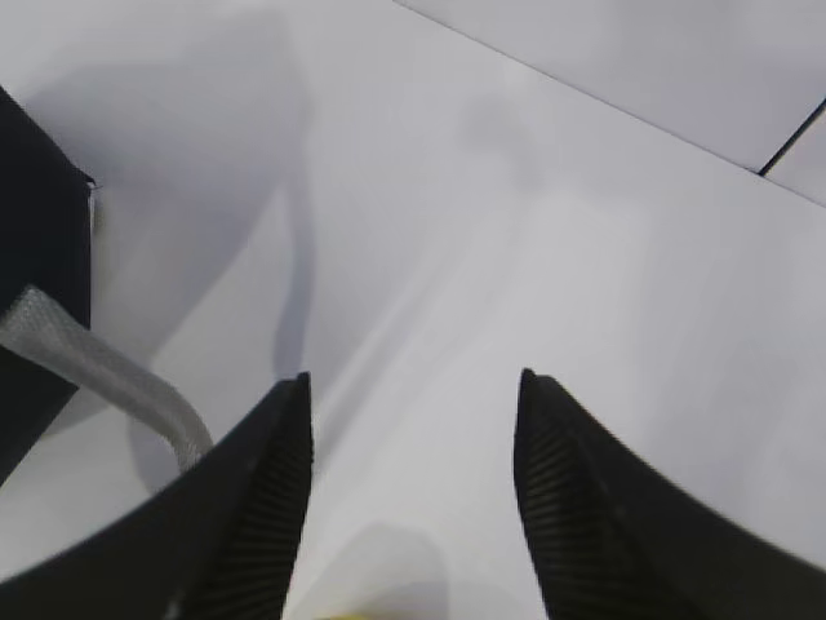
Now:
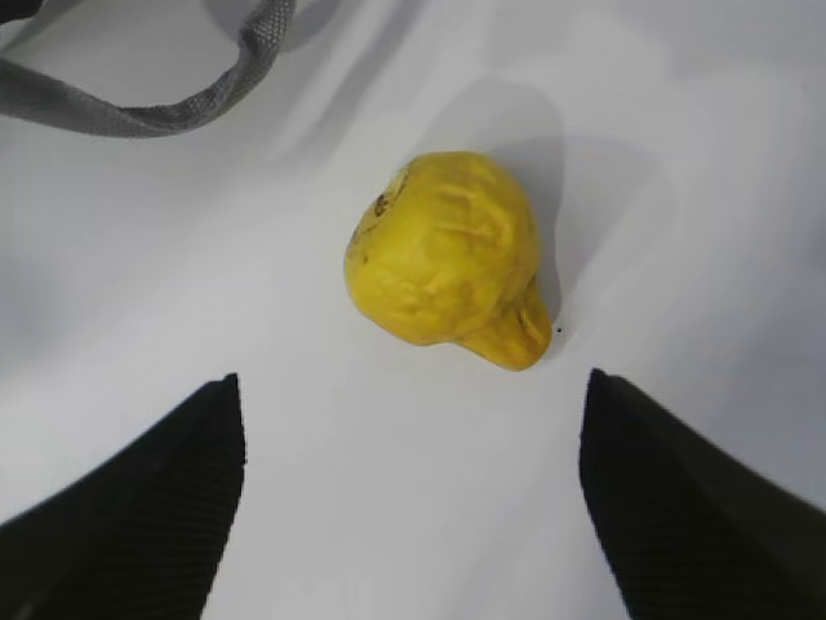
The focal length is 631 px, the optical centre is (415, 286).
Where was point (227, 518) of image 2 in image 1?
on the gripper
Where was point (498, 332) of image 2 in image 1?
out of view
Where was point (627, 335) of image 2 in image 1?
out of view
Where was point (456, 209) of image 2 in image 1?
out of view
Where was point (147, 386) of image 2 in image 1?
out of view
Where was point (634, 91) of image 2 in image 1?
[504, 569]
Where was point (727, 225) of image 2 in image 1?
out of view
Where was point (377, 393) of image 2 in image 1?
out of view
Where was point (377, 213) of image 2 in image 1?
out of view
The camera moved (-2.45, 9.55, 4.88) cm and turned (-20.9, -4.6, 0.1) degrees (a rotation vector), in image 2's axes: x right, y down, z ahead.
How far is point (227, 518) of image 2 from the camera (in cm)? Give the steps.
Same point in image 1: it moves with the camera, so can't triangulate
Depth by eye ≈ 11.1 cm
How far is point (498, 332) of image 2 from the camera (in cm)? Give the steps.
Same point in image 1: out of view, so can't triangulate
Depth by eye ≈ 23.2 cm
